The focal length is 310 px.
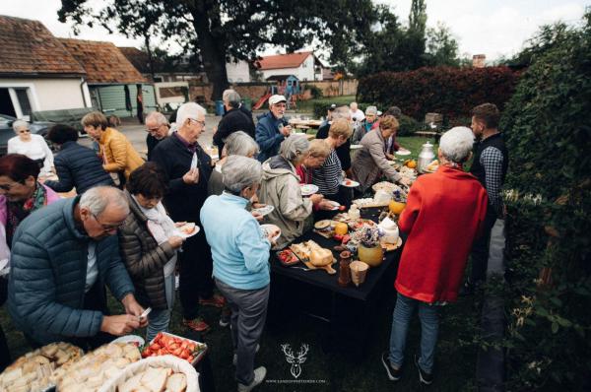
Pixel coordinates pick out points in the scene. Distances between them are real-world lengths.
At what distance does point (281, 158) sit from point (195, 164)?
934mm

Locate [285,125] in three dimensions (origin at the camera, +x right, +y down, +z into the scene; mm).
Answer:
(-199, -1353, 5934)

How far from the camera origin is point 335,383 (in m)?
2.84

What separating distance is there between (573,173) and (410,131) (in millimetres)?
13123

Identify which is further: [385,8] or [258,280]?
[385,8]

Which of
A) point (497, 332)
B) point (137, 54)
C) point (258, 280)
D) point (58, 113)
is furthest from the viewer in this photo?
point (137, 54)

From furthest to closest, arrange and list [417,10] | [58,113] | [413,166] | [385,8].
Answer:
[417,10], [385,8], [58,113], [413,166]

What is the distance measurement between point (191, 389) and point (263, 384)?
1490 millimetres

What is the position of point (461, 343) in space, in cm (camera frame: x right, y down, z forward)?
(124, 110, 230)

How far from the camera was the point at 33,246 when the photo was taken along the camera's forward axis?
68.2 inches

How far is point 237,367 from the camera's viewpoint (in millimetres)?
2631

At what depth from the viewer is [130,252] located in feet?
7.63

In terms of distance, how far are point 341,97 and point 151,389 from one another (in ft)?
138

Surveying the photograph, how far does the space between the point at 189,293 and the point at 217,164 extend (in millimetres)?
1579

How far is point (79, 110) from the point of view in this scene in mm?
16000

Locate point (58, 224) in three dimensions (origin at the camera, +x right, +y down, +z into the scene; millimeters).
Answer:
(-1380, 164, 1800)

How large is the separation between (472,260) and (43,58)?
20.4m

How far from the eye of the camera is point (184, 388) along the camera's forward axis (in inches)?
62.6

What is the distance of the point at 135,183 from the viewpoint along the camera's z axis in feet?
7.42

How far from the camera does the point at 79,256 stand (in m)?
1.93

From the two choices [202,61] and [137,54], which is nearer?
[202,61]

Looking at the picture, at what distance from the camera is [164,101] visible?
27266 millimetres

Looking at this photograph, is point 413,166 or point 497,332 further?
point 413,166
